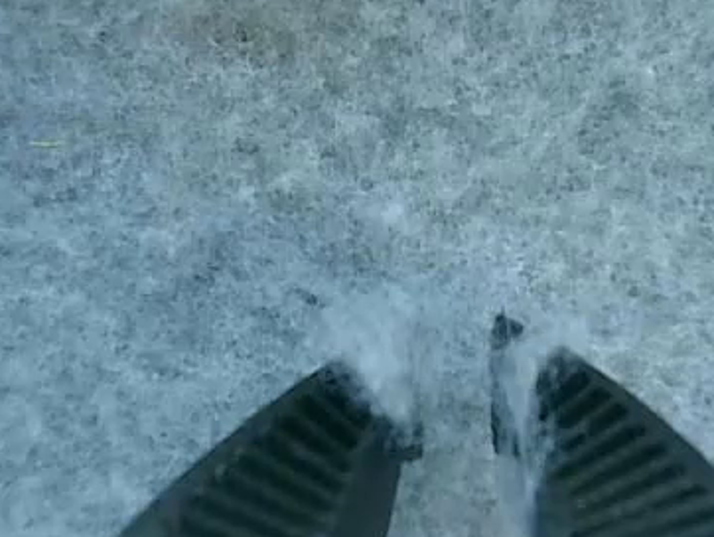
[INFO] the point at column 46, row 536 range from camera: 148 mm
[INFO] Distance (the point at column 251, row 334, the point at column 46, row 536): 45 mm
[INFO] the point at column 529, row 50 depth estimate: 131 mm
